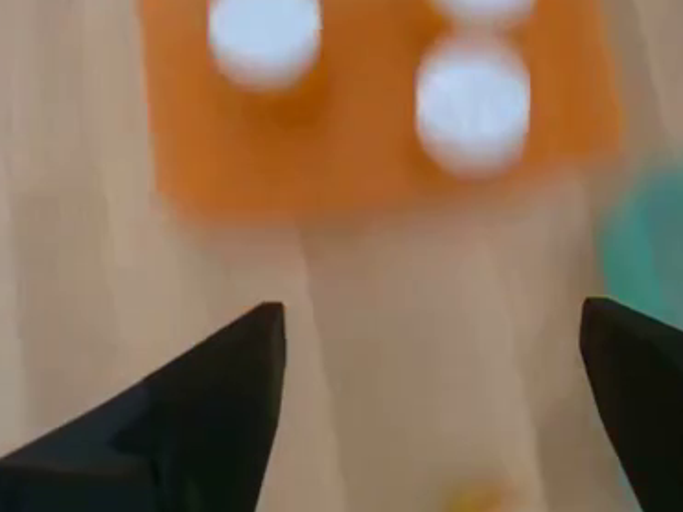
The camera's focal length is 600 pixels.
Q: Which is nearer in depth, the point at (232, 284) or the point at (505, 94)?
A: The point at (505, 94)
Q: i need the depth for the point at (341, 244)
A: 28.7 cm
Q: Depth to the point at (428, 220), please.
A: 28.5 cm
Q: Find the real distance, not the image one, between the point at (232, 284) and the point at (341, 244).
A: 5.5 cm
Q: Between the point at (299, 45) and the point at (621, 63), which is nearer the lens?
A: The point at (299, 45)
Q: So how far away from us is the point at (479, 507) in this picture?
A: 26.9 cm
